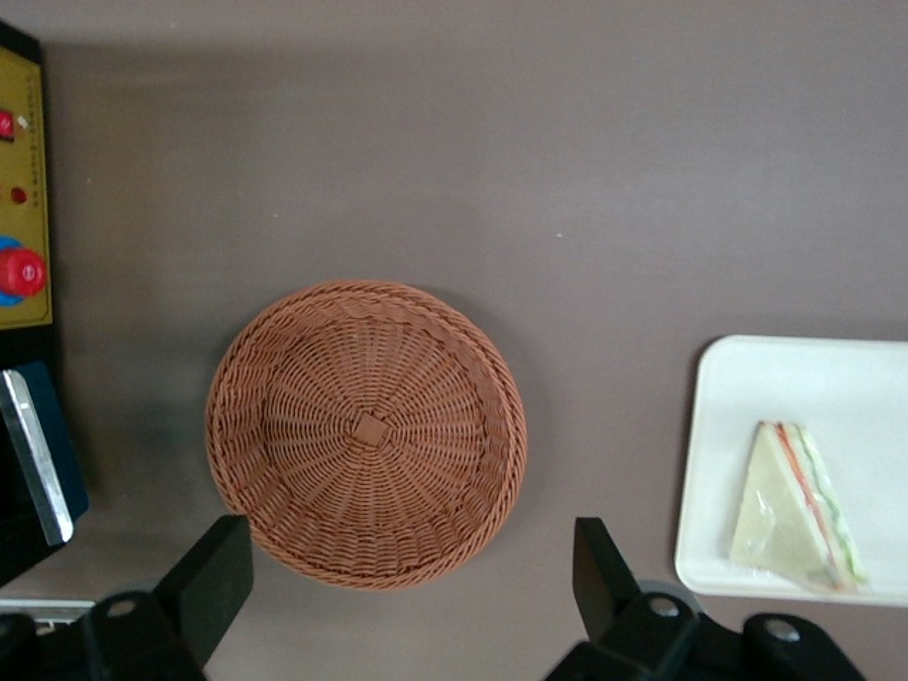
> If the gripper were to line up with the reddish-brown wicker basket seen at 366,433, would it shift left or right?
Left
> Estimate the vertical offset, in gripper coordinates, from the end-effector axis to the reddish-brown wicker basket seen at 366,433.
0.092 metres down
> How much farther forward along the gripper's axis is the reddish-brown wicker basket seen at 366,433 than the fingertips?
0.362 metres
